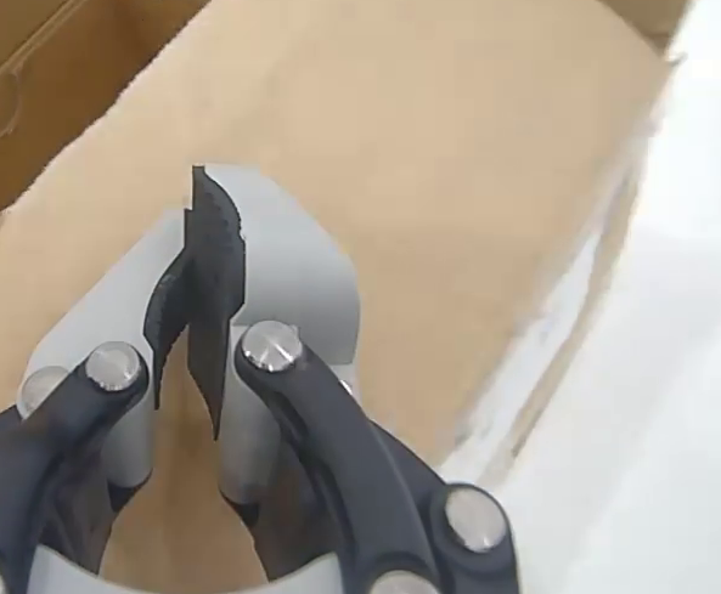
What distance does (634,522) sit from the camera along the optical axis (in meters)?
0.293

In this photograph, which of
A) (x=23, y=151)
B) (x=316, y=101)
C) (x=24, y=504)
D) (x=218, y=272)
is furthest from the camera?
(x=23, y=151)

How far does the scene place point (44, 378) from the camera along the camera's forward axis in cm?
7.7

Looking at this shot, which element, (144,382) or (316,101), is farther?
(316,101)

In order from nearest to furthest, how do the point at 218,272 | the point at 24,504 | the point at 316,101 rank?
the point at 24,504 < the point at 218,272 < the point at 316,101

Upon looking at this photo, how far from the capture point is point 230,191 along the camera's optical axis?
10.6 centimetres

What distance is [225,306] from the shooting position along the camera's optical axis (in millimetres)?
99

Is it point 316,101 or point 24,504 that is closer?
point 24,504

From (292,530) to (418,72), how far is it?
121mm

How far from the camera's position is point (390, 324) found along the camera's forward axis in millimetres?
147

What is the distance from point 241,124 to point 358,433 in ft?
0.315

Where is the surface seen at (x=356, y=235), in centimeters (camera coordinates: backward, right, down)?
(-14.8, -0.2, -1.5)

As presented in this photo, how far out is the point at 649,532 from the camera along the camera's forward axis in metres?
0.291

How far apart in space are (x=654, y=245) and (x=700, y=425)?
0.306 ft

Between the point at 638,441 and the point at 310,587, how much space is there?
0.901 feet

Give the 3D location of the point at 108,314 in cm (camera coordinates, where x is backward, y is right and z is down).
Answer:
(-9.0, -4.1, 0.4)

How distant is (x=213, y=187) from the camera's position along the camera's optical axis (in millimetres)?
109

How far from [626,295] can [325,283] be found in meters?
0.277

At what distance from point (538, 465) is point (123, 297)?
25.6 centimetres

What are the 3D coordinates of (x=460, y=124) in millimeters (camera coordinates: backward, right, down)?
(-159, 25, -45)

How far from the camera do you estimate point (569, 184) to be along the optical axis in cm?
16.2

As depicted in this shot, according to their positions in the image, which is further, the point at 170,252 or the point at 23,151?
the point at 23,151

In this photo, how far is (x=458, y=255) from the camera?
153mm
